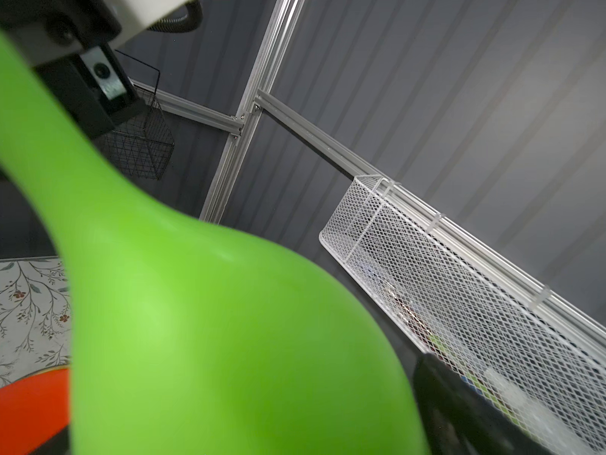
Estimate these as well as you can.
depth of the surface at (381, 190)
440 millimeters
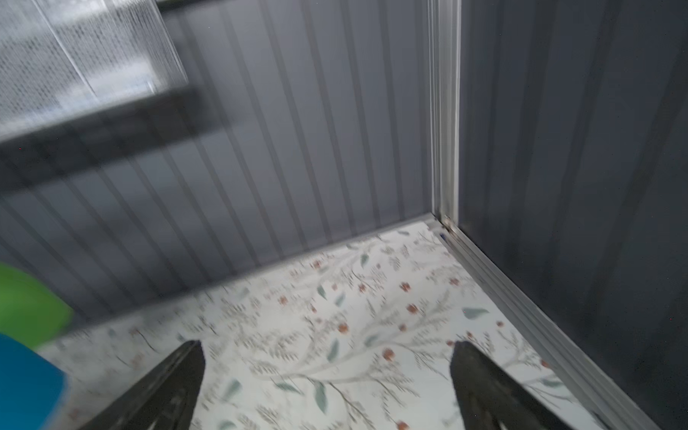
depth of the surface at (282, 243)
552 millimeters
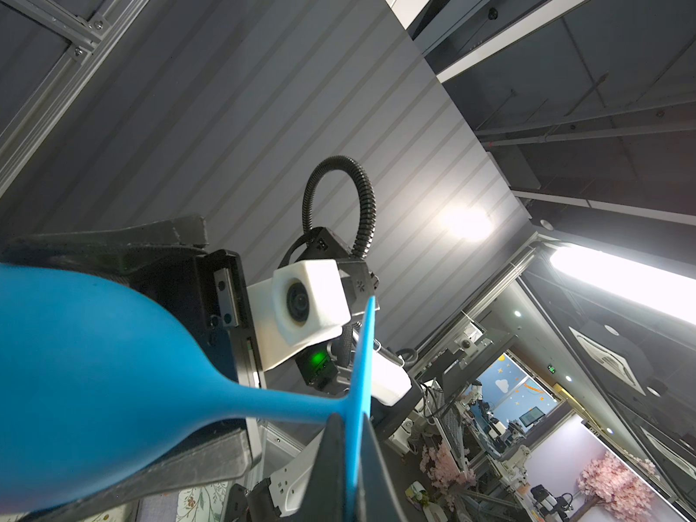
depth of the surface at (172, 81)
601 millimeters
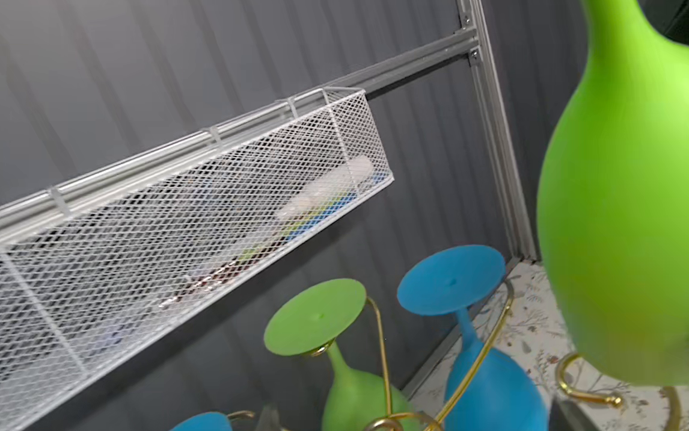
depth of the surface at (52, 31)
402 millimeters
